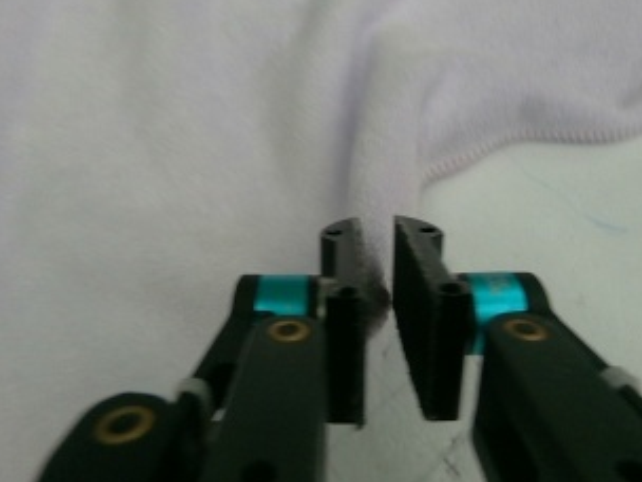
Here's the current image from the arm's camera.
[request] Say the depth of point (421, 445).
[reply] Approximately 0.117 m.
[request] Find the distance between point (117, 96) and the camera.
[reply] Its depth is about 0.162 m.
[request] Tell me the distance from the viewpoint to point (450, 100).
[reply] I'd say 0.157 m.
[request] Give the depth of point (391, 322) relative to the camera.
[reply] Depth: 0.114 m.
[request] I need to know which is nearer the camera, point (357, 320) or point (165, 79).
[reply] Should be point (357, 320).
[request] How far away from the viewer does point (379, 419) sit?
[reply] That's 0.120 m.
